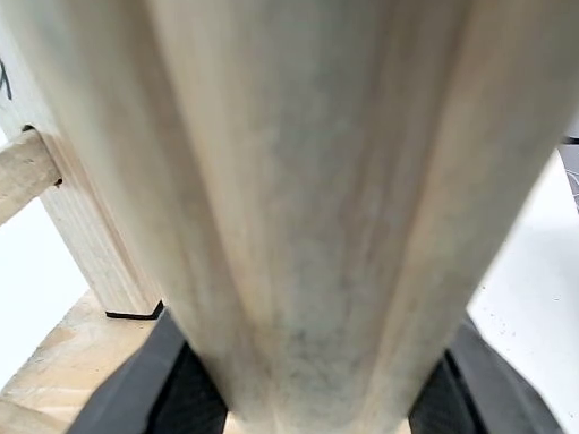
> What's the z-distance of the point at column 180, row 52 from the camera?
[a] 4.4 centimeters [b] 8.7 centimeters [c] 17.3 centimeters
a
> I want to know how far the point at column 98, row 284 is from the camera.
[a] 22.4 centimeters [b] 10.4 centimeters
a
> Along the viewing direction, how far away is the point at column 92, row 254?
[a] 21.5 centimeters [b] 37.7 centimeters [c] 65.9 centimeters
a
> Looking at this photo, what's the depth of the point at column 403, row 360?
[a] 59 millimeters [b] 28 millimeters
a
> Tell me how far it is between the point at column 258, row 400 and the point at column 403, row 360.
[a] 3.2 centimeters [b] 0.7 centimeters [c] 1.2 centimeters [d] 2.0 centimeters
a
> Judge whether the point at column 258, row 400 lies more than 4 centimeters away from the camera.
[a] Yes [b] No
a
